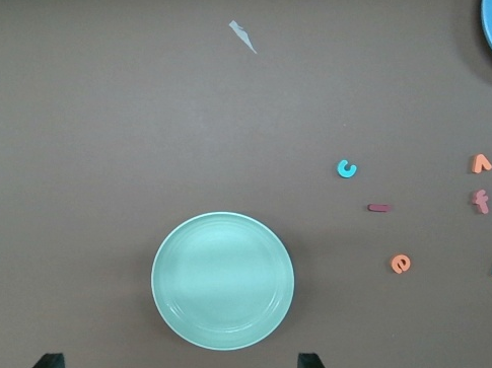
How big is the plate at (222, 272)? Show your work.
Physical span ~ 19.7 cm
Edge pixels: (172, 231), (272, 331)
Apparent span = sqrt((272 - 172)**2 + (331 - 231)**2) = 141 px
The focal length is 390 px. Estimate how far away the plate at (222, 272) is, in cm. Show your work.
Depth = focal length * physical span / apparent span = 390 * 19.7 / 141 = 54.5 cm
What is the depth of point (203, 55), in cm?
53.4
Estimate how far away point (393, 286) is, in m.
0.557
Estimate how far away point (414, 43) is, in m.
0.520
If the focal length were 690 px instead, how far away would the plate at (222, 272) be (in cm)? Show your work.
Depth = focal length * physical span / apparent span = 690 * 19.7 / 141 = 96.4 cm
